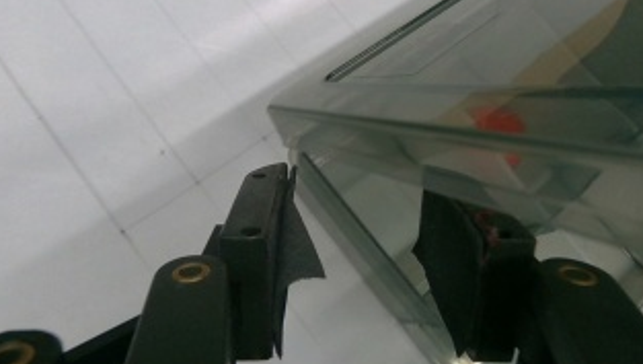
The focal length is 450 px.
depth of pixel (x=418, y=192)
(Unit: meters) About 0.176 m.
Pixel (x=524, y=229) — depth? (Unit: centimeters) About 7.6 cm.
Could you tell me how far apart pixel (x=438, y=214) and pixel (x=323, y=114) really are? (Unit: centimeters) About 8.4 cm.
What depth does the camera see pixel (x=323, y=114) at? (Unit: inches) About 6.6 in.
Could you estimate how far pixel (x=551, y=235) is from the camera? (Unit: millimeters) About 182 mm.
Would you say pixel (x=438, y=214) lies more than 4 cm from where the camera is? Yep.
